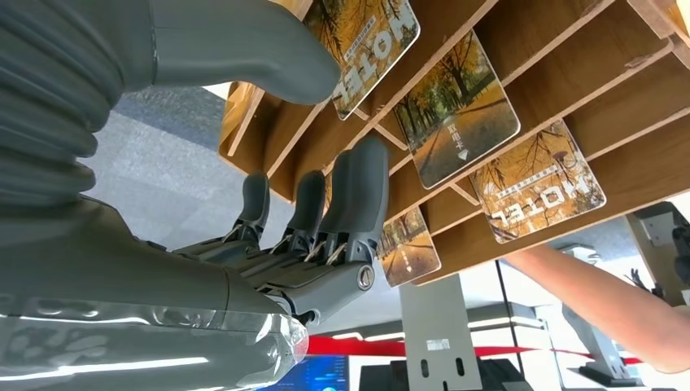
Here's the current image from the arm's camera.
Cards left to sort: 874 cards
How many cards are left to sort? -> 874 cards
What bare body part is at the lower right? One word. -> Arm
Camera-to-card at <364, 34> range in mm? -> 124 millimetres.
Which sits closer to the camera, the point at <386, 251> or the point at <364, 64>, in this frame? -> The point at <364, 64>.
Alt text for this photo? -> A dark robotic hand reaches beside a wooden rack holding cards with autumn tree pictures.
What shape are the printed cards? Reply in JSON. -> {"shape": "rectangle"}
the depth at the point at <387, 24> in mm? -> 115 millimetres.
